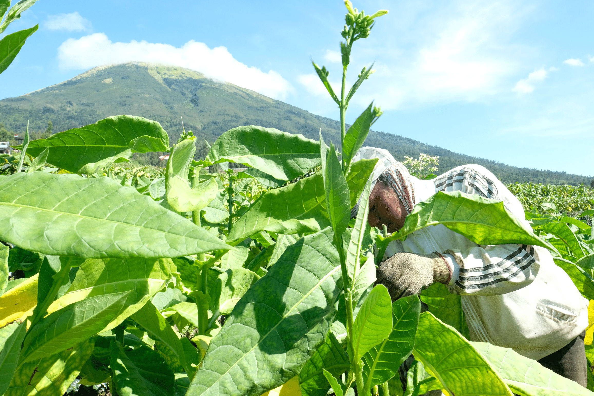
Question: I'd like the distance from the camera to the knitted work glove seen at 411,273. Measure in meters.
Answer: approx. 0.960 metres

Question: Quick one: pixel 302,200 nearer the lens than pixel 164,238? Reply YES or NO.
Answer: NO

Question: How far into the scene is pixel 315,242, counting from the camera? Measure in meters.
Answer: approx. 0.575 metres

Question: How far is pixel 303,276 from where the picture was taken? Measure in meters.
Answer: approx. 0.562 metres

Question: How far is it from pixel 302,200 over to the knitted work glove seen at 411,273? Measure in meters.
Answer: approx. 0.470 metres

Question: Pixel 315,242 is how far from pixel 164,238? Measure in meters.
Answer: approx. 0.210 metres

